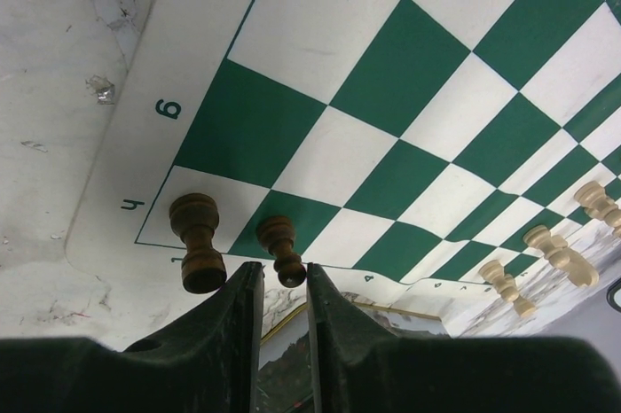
**Question:** Exercise: find the lateral displacement from the fingertips to the board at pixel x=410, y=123. (Unit: millimetres) Leave out the unit. Use signs: + is left.
**Answer:** -47

**Question:** The board: still ahead of the fingertips after they advance 20 mm in the direction they face?
**Answer:** yes

